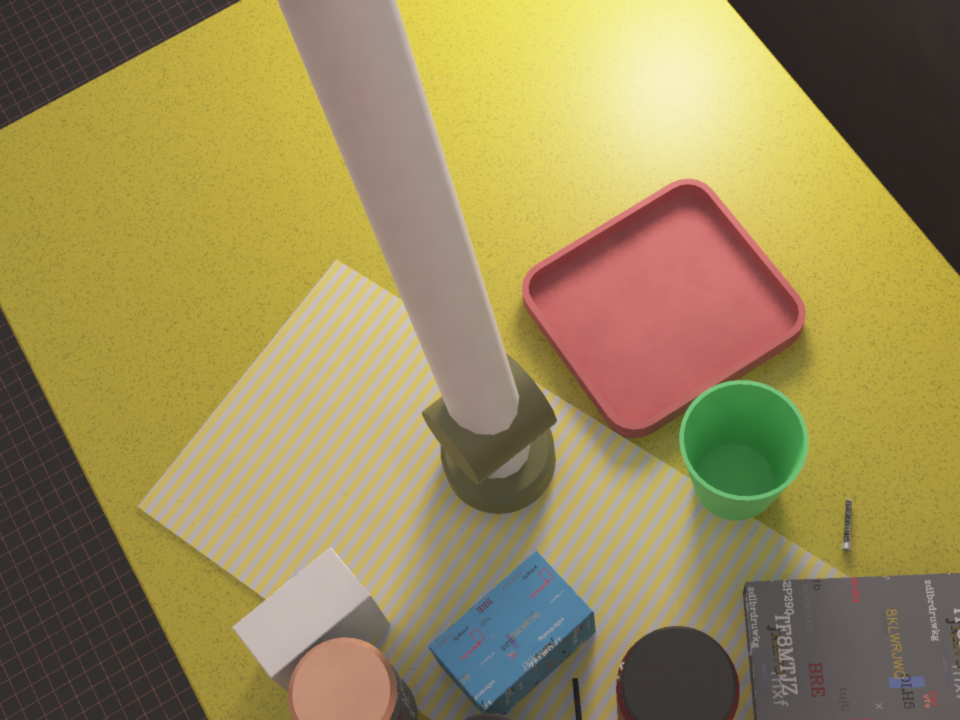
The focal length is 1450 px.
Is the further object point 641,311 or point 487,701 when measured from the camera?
point 641,311

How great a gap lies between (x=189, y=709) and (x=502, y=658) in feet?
3.255

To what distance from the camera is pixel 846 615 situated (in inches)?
40.64

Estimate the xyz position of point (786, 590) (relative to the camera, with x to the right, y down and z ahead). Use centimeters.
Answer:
(22.1, 16.6, 104.3)

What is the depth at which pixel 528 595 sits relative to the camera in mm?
1022

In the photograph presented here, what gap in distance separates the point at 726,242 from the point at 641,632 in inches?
13.02

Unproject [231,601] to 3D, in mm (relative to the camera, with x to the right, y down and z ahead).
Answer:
(-191, 185, 1112)

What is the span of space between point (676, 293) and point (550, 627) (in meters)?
0.311

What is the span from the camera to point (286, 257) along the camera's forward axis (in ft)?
4.020

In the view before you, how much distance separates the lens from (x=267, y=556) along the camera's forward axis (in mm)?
1121

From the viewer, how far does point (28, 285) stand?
1.238m

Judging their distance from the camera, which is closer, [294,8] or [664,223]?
[294,8]

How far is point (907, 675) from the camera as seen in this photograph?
101.2 cm

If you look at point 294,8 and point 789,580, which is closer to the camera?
point 294,8

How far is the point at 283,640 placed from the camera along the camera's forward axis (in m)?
0.997

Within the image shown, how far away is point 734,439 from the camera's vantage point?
1.110 m

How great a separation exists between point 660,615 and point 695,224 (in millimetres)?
329
